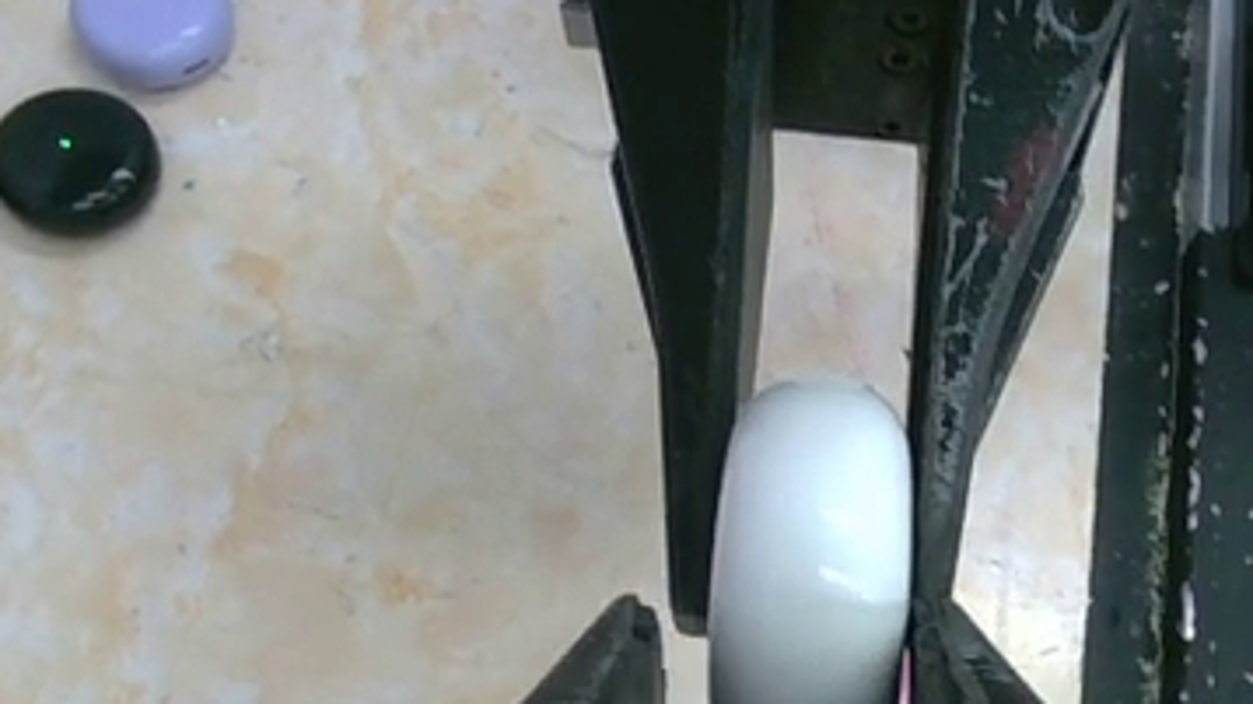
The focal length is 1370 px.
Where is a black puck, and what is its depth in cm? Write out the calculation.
Position in the image: (75, 162)
Opposite edges: (2, 198), (146, 126)
Size in pixels = sqrt((146 - 2)**2 + (198 - 126)**2) = 161 px
True size ~ 4.6 cm
Distance from the camera = focal length * true size / size in pixels = 1370 * 4.6 / 161 = 39.1 cm
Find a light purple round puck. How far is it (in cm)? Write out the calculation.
Position in the image: (152, 5)
Opposite edges: (71, 17), (232, 17)
Size in pixels = 232 - 71 = 161 px
True size ~ 4.9 cm
Distance from the camera = focal length * true size / size in pixels = 1370 * 4.9 / 161 = 41.7 cm
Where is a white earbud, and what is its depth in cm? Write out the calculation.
Position in the image: (813, 502)
Opposite edges: (713, 595), (909, 602)
Size in pixels = sqrt((909 - 713)**2 + (602 - 595)**2) = 196 px
True size ~ 2.1 cm
Distance from the camera = focal length * true size / size in pixels = 1370 * 2.1 / 196 = 14.7 cm
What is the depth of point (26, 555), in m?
0.381
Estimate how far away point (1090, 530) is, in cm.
43.8
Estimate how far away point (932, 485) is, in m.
0.155
